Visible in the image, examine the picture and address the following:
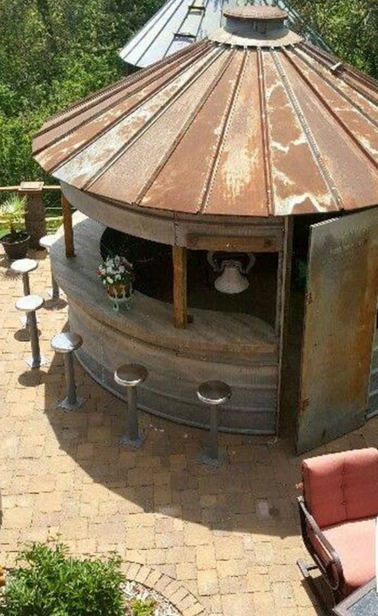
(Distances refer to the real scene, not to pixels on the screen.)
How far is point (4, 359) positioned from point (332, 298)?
5.65 meters

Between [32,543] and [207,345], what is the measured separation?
3264 mm

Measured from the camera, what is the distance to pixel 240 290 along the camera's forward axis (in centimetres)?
1011

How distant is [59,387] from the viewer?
1106 cm

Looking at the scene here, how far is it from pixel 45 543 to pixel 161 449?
2070mm

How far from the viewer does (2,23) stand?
88.2 ft

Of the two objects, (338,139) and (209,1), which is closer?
(338,139)

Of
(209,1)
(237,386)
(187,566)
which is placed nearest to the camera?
(187,566)

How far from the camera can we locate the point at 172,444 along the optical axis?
9972 millimetres

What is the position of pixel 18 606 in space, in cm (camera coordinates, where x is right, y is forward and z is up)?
(-169, 713, -297)

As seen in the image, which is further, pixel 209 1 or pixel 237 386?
pixel 209 1

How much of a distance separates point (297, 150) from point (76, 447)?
496 cm

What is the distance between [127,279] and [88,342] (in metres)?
1.64

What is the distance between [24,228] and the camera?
1516 centimetres

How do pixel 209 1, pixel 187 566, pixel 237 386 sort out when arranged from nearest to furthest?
pixel 187 566, pixel 237 386, pixel 209 1

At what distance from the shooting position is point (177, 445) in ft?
32.6

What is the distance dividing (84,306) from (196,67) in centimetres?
379

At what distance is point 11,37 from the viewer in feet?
88.0

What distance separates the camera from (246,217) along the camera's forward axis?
858cm

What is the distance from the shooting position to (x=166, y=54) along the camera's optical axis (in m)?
17.8

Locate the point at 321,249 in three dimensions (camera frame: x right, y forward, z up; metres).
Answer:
(1.53, 8.30, 0.68)

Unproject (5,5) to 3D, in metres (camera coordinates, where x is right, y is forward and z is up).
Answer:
(-6.83, 26.79, 11.27)

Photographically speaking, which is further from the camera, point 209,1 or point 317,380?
point 209,1
